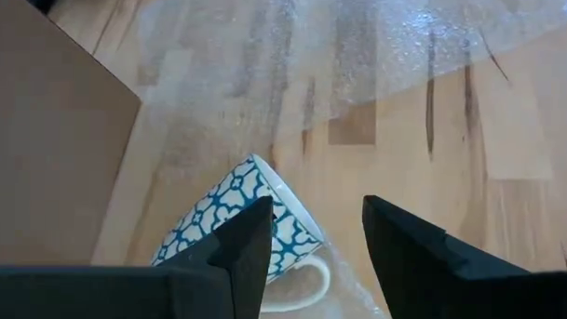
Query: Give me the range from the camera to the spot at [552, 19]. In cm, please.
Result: around 29.2 cm
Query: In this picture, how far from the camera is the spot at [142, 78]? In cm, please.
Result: around 38.6 cm
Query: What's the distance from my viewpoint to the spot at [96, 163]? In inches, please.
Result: around 11.9 in
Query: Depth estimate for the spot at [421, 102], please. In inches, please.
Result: around 11.2 in
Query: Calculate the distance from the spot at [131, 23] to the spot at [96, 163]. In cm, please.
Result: around 24.9 cm
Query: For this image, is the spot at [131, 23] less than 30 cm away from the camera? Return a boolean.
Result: false
